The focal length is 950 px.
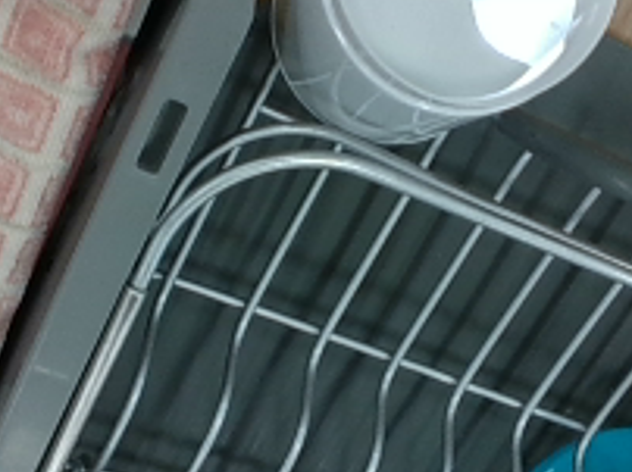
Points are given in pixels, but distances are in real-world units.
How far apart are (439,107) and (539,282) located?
0.18 metres

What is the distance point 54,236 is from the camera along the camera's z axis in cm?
28.9

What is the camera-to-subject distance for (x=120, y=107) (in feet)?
0.86

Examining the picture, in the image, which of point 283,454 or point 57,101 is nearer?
point 57,101

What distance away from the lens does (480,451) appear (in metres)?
0.42

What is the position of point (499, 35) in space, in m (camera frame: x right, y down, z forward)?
(0.040, -0.044, 0.211)

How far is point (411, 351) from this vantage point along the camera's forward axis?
0.39 meters

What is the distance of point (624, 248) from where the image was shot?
1.238 ft

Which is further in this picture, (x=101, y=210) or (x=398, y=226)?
(x=398, y=226)

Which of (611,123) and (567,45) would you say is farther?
(611,123)

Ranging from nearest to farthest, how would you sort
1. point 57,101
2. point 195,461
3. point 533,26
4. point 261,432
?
point 533,26
point 57,101
point 195,461
point 261,432

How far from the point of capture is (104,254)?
0.25 metres

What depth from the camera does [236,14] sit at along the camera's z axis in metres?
0.23

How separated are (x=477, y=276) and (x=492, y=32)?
0.587 ft

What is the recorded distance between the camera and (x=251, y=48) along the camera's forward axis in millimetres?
325

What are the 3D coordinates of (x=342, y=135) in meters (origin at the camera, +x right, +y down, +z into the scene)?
(0.008, -0.029, 0.279)

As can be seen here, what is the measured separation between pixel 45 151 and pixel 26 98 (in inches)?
0.58

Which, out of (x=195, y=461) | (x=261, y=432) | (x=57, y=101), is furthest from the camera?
(x=261, y=432)

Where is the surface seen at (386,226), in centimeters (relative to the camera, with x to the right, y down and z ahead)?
(2.5, -0.3, 33.6)

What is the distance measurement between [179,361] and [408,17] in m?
0.21

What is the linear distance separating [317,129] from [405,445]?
18.3 cm

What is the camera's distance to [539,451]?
1.377 ft

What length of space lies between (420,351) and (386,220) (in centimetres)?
6.2
